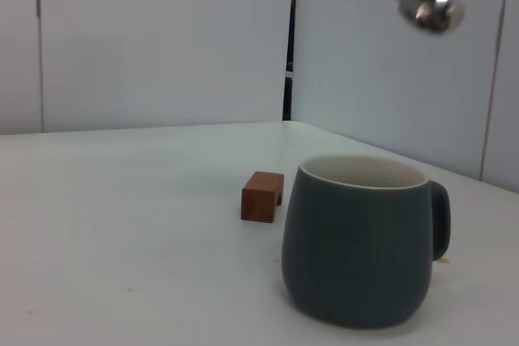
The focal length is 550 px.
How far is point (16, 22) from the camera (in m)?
0.785
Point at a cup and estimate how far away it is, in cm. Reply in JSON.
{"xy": [358, 239], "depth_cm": 31.3}
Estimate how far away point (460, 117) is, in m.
0.692
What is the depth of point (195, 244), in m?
0.442
